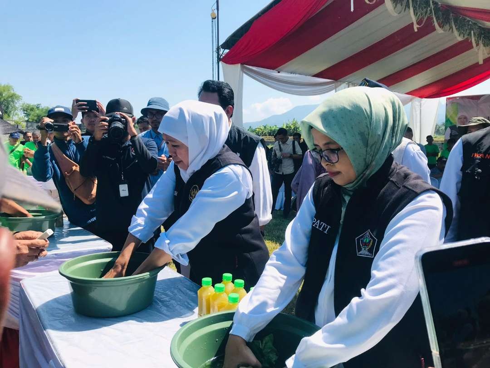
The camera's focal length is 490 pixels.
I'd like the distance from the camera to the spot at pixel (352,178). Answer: 179 centimeters.
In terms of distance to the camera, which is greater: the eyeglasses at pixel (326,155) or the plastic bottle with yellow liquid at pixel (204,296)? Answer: The plastic bottle with yellow liquid.
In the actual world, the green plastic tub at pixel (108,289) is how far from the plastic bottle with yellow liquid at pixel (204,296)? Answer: 40 centimeters.
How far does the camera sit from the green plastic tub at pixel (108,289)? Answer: 200 centimeters.
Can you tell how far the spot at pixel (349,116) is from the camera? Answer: 173 centimeters.
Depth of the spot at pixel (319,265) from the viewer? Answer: 181 centimeters.
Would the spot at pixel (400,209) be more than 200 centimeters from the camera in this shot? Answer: No.
